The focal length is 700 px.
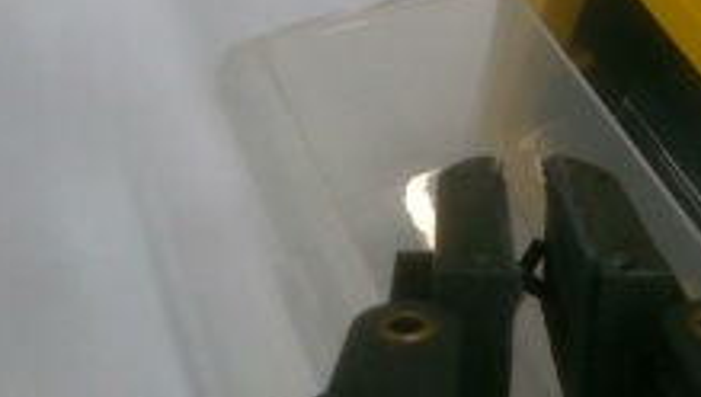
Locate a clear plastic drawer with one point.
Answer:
(324,120)

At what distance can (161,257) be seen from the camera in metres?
0.24

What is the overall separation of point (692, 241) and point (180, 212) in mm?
176

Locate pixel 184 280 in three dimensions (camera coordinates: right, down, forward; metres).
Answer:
(-0.053, 0.027, 0.241)

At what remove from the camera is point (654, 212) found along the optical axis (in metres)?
0.14

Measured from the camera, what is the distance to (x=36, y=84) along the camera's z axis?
0.920 ft

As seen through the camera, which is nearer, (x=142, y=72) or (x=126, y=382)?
(x=126, y=382)

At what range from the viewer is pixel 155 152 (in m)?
0.27

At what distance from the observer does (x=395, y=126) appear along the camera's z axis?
20.6cm

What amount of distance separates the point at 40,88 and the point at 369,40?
162 mm

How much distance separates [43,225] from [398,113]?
0.13 m

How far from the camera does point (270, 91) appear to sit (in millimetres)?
151

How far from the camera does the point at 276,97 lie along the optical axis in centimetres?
15.0

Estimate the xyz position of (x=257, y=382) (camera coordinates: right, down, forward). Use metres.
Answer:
(-0.027, 0.057, 0.224)

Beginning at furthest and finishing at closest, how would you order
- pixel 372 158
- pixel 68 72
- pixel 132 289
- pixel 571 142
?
pixel 68 72
pixel 132 289
pixel 372 158
pixel 571 142

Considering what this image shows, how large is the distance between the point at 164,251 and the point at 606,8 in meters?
0.16

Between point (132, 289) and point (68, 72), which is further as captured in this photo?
point (68, 72)

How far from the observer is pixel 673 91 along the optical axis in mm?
230
